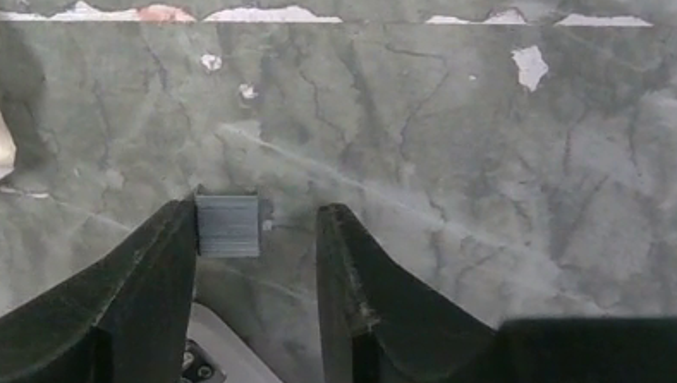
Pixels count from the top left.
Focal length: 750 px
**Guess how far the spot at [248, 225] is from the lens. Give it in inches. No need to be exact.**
It's 6 inches away.

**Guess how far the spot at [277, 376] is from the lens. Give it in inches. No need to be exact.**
It's 7 inches away.

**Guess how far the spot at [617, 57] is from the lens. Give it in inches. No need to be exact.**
It's 6 inches away.

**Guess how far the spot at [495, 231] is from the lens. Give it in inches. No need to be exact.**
It's 6 inches away.

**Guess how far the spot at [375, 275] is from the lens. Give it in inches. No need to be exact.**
It's 4 inches away.

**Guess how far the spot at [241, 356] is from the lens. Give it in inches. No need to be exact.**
It's 6 inches away.

